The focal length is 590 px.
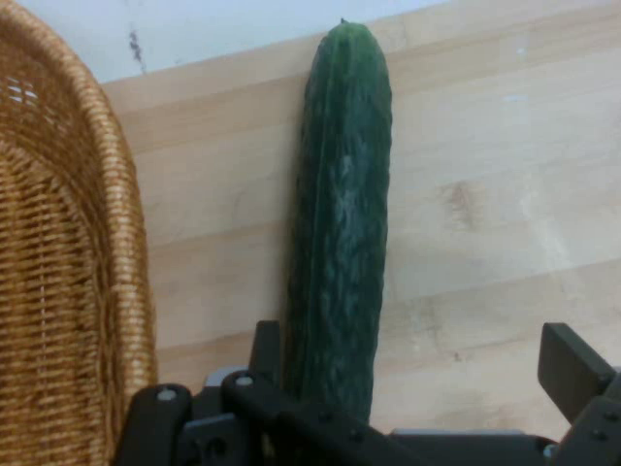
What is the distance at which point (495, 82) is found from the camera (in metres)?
0.279

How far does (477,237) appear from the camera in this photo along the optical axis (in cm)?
25.9

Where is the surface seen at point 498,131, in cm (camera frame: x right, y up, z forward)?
(8.6, 4.7, 27.2)

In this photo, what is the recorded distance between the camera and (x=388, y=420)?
24.2 centimetres

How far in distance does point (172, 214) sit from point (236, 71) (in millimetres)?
80

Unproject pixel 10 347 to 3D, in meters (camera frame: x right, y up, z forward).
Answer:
(-0.133, -0.051, 0.263)

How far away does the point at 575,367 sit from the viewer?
14.7cm

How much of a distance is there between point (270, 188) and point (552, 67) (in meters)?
0.144

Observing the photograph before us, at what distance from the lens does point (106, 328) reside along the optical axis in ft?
0.836

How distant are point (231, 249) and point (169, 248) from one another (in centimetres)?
2.9

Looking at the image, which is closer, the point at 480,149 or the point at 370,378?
the point at 370,378

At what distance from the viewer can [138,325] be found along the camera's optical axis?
7.34 inches

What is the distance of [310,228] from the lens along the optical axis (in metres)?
0.234

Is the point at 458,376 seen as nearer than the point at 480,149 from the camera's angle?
Yes

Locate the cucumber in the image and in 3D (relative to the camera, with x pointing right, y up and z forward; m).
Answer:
(341, 222), at (0.012, 0.004, 0.227)

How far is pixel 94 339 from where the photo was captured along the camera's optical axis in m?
0.258

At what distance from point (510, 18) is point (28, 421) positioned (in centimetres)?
28.8

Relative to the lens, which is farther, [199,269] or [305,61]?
[305,61]
